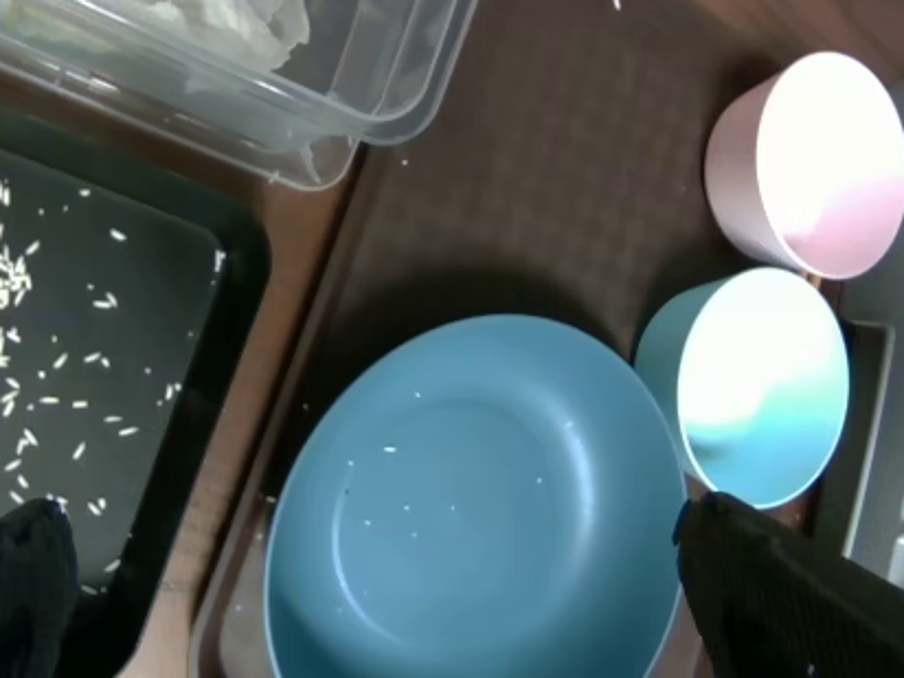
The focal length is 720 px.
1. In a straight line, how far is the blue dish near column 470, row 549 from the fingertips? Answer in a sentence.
The separation between the fingertips and the blue dish near column 470, row 549 measures 261 mm.
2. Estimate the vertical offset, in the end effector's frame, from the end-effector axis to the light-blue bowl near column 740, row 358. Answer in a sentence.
In the gripper's frame, the vertical correction needed to align with the light-blue bowl near column 740, row 358 is 138 mm down.
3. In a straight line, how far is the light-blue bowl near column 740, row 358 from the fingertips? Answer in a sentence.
The separation between the fingertips and the light-blue bowl near column 740, row 358 measures 362 mm.
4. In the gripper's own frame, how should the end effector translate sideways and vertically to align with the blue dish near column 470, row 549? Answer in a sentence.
The in-plane displacement from the gripper axis to the blue dish near column 470, row 549 amounts to 47 mm right and 187 mm down.
